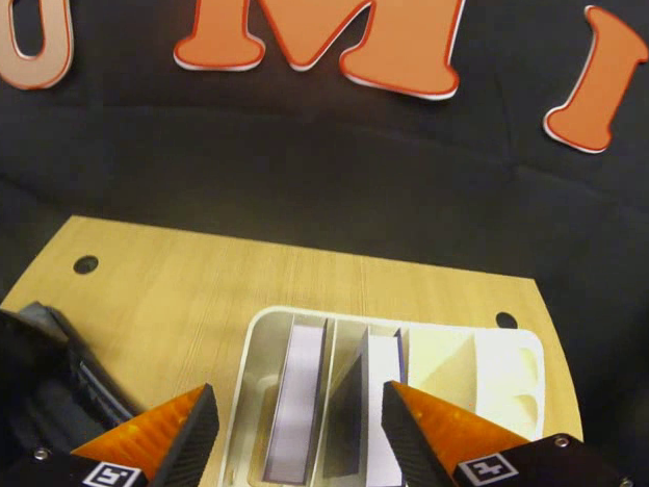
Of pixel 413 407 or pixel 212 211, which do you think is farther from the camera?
pixel 212 211

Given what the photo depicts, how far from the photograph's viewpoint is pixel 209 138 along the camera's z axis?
1.566 feet

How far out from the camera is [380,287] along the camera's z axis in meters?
0.62

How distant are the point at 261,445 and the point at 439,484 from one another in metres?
0.37

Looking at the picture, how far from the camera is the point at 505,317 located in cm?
59.4

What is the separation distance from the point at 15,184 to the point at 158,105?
0.50m

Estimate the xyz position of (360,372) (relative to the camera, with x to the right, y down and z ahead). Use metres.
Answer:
(0.031, 0.118, 0.255)

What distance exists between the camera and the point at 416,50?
33.9cm

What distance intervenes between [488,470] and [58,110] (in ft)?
2.27

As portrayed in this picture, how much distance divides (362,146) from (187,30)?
310 millimetres

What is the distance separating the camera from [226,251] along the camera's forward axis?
642 mm

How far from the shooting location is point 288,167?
1.703 feet

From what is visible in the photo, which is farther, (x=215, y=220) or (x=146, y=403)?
(x=215, y=220)

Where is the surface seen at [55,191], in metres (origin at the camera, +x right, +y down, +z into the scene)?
(-0.594, -0.140, 0.563)

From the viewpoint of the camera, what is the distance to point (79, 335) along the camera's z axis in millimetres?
426

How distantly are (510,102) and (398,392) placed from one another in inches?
17.77

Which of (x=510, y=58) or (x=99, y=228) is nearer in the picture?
(x=510, y=58)

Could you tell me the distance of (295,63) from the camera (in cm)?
36.7

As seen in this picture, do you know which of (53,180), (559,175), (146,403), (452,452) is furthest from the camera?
(53,180)

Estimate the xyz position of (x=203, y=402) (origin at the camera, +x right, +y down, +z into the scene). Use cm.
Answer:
(-5.0, 7.7, 12.1)

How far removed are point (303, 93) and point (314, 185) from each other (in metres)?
0.19

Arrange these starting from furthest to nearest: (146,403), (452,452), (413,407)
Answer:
(146,403)
(413,407)
(452,452)

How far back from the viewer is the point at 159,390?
0.39 metres
